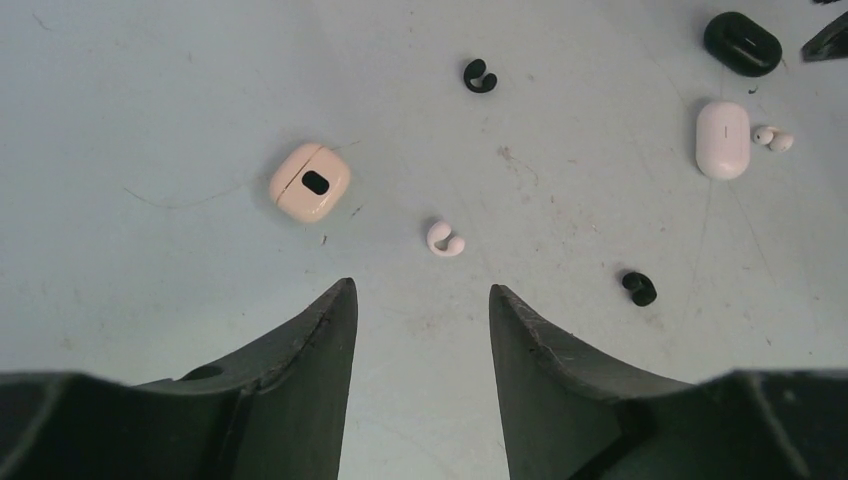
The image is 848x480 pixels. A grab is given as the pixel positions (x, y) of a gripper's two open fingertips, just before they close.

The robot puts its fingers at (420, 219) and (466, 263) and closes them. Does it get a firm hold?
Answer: Yes

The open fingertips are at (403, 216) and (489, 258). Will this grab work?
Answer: Yes

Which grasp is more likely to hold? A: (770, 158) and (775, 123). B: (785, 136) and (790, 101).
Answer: A

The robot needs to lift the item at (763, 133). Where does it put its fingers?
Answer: [[763, 158], [773, 119]]

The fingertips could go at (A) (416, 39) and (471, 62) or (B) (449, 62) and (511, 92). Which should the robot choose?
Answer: B

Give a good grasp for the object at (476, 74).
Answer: [[446, 68], [512, 89]]

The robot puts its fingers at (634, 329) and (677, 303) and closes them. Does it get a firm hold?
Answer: No

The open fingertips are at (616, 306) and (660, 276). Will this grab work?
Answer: Yes

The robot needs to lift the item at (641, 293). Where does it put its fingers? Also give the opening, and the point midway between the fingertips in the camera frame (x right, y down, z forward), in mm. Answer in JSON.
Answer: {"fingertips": [[606, 303], [665, 273]], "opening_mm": 56, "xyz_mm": [160, 36, 326]}

